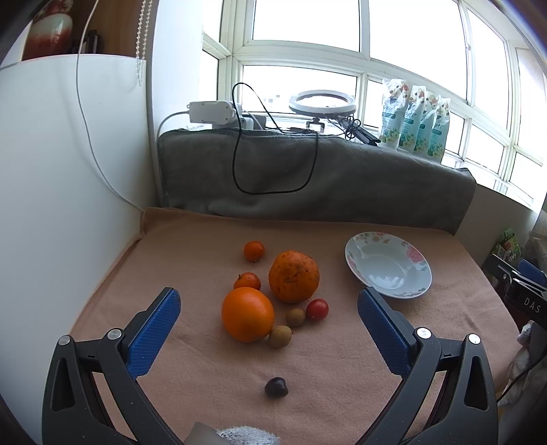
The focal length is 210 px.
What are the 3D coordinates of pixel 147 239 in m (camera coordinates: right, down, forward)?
(-0.261, 0.026, 0.396)

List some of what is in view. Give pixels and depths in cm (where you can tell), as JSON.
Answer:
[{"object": "grey blanket-covered ledge", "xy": [330, 185], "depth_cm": 40.4}, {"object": "power strip", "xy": [210, 111], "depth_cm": 38.5}, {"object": "empty floral plate", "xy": [388, 264], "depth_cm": 36.5}, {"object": "cherry tomato", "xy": [317, 309], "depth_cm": 26.5}, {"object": "dark chestnut-like fruit", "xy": [276, 387], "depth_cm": 17.5}, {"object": "white wall", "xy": [68, 171]}]

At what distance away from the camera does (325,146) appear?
385mm

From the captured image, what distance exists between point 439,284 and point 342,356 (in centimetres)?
27.2

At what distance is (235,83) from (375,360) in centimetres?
122.8

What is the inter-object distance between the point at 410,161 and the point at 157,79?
600mm

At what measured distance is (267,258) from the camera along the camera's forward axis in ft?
1.246

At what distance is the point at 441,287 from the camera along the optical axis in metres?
0.304

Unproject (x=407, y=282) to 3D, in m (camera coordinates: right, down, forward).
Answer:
(0.252, 0.101, 0.318)

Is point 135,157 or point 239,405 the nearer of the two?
point 239,405

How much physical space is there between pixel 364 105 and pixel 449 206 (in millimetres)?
838

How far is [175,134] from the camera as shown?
1.289 ft

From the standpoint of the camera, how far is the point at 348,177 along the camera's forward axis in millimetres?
394

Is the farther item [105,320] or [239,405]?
[105,320]

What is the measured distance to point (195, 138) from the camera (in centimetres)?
39.4

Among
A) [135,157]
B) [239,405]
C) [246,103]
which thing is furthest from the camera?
[246,103]

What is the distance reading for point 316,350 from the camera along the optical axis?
0.229m

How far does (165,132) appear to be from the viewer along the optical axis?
390 millimetres
